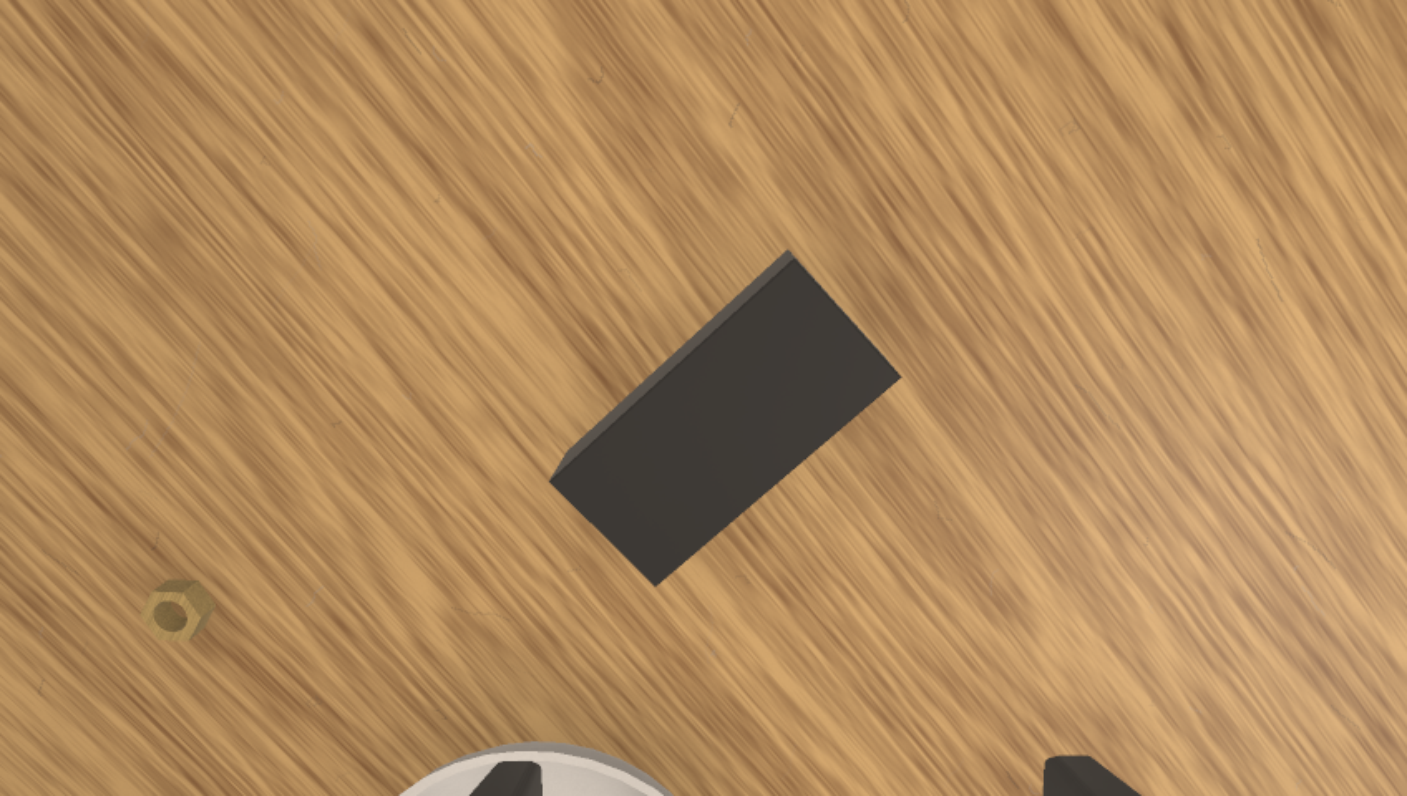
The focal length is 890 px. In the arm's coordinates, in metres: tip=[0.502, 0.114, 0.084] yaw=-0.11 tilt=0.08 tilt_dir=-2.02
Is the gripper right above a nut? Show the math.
Nut: pixel (166, 616)
Spot straight below the gripper: (763, 484)
Gap right in the picture ~ -0.181 m
Gap up in the picture ~ -0.050 m
Picture right, in the arm's axes = (cos(yaw), sin(yaw)) = (cos(-0.11), sin(-0.11)) = (0.994, -0.110)
Picture up, in the arm's axes = (-sin(yaw), cos(yaw)) = (0.110, 0.994)
Move = gap right * picture right + gap up * picture up = -0.181 * (0.994, -0.110) + (-0.050) * (0.110, 0.994) = (-0.185, -0.030) m
Goal = tip + move = (0.502, 0.114) + (-0.185, -0.030) = (0.317, 0.084) m
Distance to move = sqrt((-0.185)**2 + (-0.030)**2) = 0.187 m
Lined up (within 0.02 m)? 0.187 >= 0.02, so no
